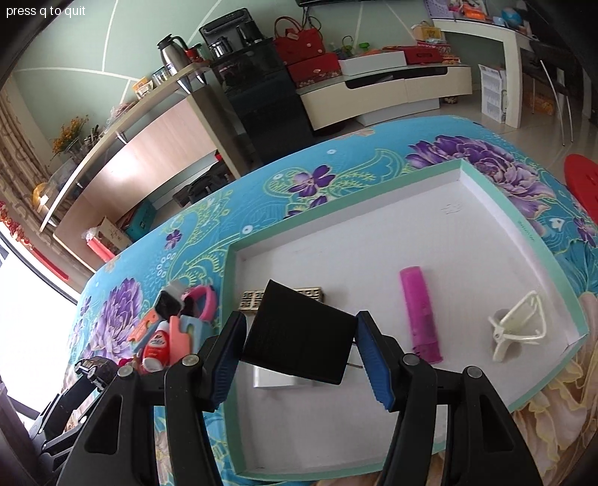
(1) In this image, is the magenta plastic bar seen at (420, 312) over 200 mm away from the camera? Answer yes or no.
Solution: no
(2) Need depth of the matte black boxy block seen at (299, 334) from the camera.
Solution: about 97 mm
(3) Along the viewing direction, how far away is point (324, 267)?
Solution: about 217 mm
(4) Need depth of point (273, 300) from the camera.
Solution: about 98 mm
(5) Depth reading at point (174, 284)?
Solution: about 229 mm
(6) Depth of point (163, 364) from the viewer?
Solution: about 181 mm
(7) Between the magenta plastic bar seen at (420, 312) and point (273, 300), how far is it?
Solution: about 114 mm
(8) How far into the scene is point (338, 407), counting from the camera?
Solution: about 140 mm
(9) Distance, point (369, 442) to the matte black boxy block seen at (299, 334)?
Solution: about 108 mm
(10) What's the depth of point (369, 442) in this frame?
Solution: about 116 mm
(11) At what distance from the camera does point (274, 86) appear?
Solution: about 885 mm
